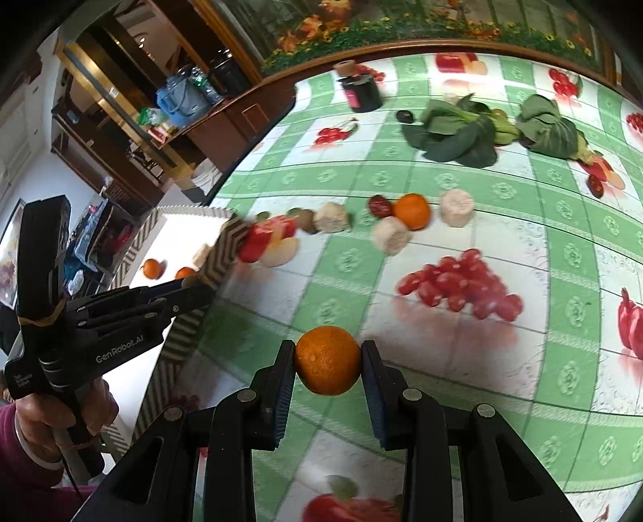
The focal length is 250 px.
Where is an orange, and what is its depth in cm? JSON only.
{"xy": [327, 359], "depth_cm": 10.5}
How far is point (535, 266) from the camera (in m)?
0.14
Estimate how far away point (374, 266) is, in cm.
19.5
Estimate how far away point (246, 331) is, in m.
0.22
